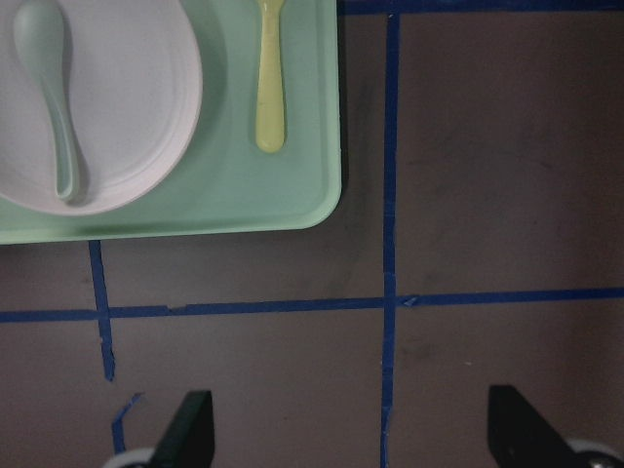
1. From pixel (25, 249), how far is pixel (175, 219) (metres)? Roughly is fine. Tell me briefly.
distance from pixel (25, 249) to pixel (175, 219) is roughly 0.12 metres
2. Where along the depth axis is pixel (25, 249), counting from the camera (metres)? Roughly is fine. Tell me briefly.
From the lens, pixel (25, 249) is about 0.37 metres away.
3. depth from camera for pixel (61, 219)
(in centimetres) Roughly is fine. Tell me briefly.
Seen from the camera, pixel (61, 219) lies at a depth of 36 centimetres.
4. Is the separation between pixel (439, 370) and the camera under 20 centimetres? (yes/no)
No.
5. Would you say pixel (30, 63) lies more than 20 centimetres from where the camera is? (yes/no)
Yes.
